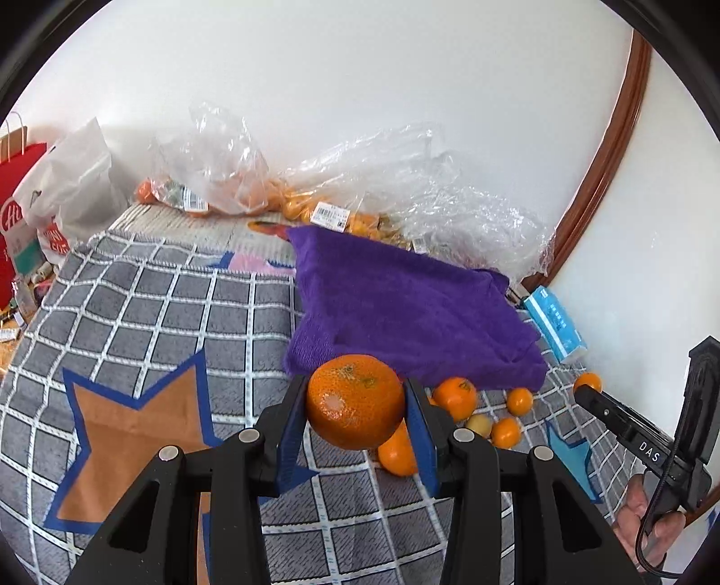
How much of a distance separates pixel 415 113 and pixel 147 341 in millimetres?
528

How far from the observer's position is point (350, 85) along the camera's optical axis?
35.4 cm

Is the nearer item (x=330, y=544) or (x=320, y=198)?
(x=330, y=544)

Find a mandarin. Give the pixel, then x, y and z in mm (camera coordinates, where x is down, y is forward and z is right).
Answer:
(356, 401), at (32, 97, 0)

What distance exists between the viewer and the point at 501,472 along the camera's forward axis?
0.205 feet

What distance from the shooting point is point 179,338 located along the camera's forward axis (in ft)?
0.640

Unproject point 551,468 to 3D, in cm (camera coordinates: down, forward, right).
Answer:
(4.5, 5.5, 5.6)

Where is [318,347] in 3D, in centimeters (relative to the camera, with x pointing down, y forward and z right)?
(2.6, 20.3, -2.7)

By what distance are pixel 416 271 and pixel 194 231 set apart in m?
0.323

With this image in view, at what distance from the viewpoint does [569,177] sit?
1.676 ft

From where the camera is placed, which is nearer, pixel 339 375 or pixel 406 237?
pixel 339 375

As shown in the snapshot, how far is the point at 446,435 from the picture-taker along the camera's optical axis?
76 mm

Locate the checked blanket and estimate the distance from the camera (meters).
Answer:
[149,314], 0.196 meters

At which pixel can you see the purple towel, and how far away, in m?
(405, 310), 0.342 m

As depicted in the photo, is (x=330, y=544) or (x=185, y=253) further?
(x=185, y=253)

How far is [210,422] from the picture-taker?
0.158m

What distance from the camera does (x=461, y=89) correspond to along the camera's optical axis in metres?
0.369

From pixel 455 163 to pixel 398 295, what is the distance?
0.336 meters

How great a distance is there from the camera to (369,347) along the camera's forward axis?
0.267 m

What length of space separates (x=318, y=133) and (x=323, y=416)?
0.469 m
